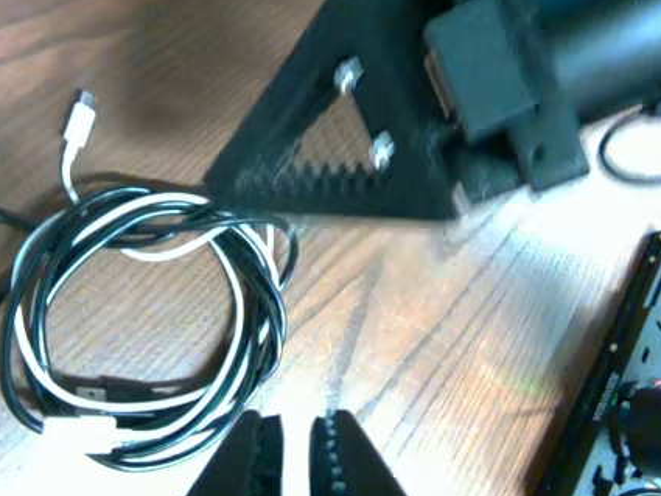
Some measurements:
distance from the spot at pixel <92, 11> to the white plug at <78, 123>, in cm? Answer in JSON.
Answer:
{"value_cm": 6.0}
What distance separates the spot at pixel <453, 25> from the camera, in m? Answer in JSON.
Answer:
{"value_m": 0.118}
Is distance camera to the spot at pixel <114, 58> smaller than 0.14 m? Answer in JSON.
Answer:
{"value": false}
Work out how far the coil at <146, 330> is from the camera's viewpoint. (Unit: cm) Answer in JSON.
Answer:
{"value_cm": 23.2}
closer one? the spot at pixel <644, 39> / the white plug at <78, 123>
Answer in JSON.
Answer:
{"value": "spot at pixel <644, 39>"}
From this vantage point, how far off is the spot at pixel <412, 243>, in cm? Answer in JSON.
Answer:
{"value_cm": 33.3}
